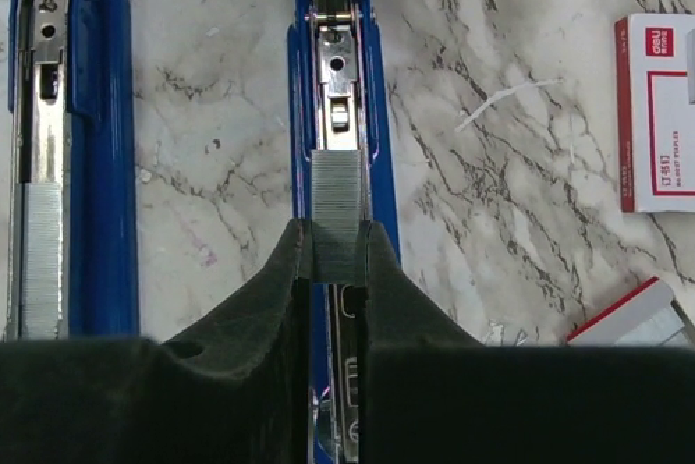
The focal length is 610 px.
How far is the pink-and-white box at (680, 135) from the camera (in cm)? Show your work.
Physical span ~ 6.7 cm
Edges: (677, 14), (683, 211)
Apparent span = sqrt((683 - 677)**2 + (211 - 14)**2) = 197 px
Distance from the camera = focal length * physical span / apparent span = 610 * 6.7 / 197 = 20.7 cm
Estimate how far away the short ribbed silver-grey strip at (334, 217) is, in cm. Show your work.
Physical span ~ 1.2 cm
Edges: (312, 217), (361, 217)
Apparent span = 361 - 312 = 49 px
Distance from the camera = focal length * physical span / apparent span = 610 * 1.2 / 49 = 14.9 cm
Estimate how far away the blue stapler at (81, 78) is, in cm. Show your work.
Physical span ~ 3.6 cm
Edges: (10, 78), (130, 78)
Apparent span = 130 - 10 = 120 px
Distance from the camera = focal length * physical span / apparent span = 610 * 3.6 / 120 = 18.3 cm
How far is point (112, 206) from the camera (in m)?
0.195
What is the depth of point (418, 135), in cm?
21.0
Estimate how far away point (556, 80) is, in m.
0.214
